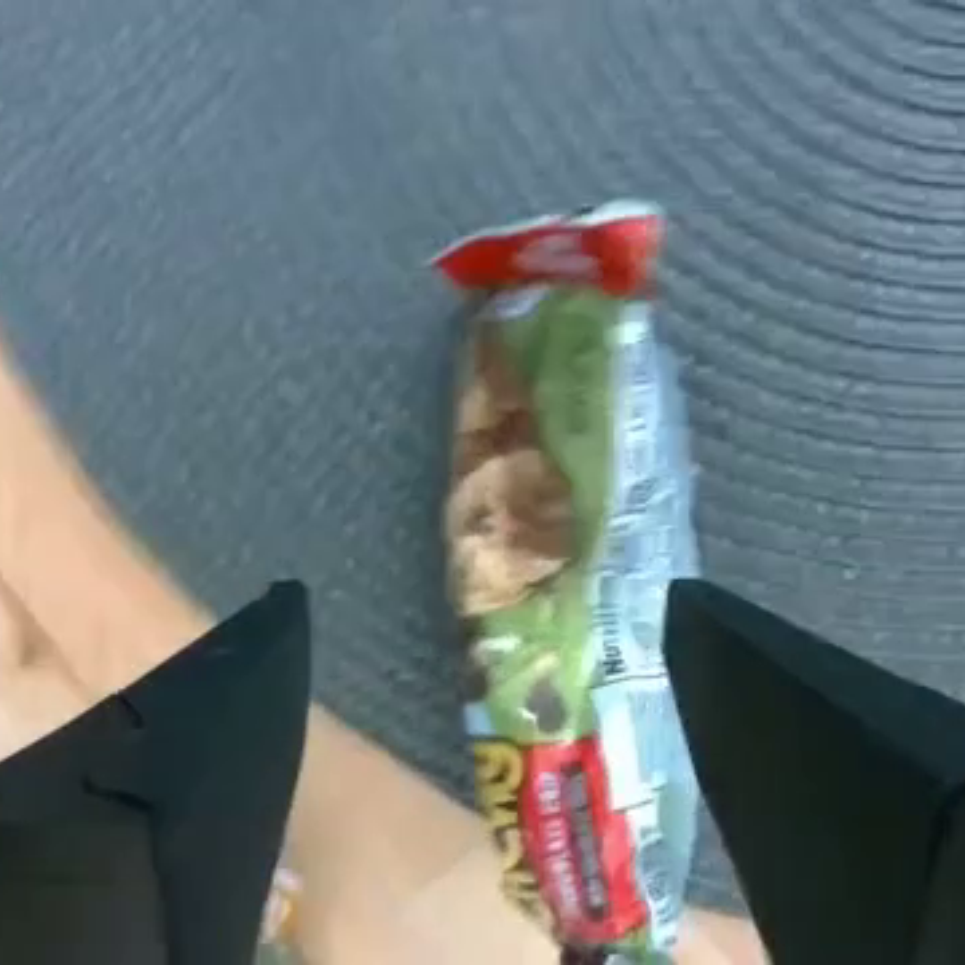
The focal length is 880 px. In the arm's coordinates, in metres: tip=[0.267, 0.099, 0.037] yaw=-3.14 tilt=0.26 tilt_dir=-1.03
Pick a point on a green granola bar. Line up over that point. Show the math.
Green granola bar: at (550, 668)
Spot straight below the gripper: (517, 580)
Gap right in the picture ~ 0.005 m
Gap up in the picture ~ -0.013 m
Picture right, in the arm's axes = (cos(yaw), sin(yaw)) = (cos(-3.14), sin(-3.14)) = (-1.000, -0.002)
Picture up, in the arm's axes = (-sin(yaw), cos(yaw)) = (0.002, -1.000)
Move = gap right * picture right + gap up * picture up = 0.005 * (-1.000, -0.002) + (-0.013) * (0.002, -1.000) = (-0.005, 0.013) m
Goal = tip + move = (0.267, 0.099) + (-0.005, 0.013) = (0.262, 0.112) m
Length of the move = sqrt((-0.005)**2 + 0.013**2) = 0.014 m
Lined up before the move (within 0.02 m)? 0.014 < 0.02, so yes
